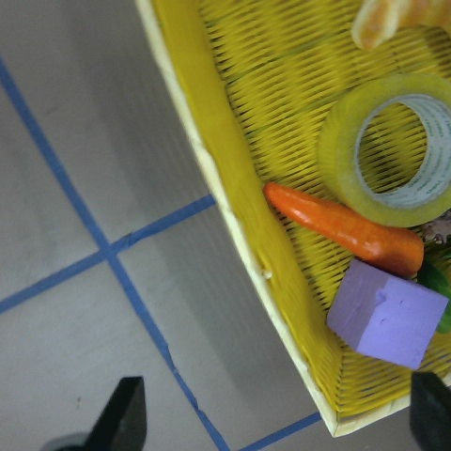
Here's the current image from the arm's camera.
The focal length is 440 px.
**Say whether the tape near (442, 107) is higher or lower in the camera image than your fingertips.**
The tape near (442, 107) is higher in the camera image.

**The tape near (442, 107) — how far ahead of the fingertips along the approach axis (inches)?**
Roughly 6.6 in ahead of the tips.

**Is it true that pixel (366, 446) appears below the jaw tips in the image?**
Yes.

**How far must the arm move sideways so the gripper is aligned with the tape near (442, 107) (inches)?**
About 5.1 in right.

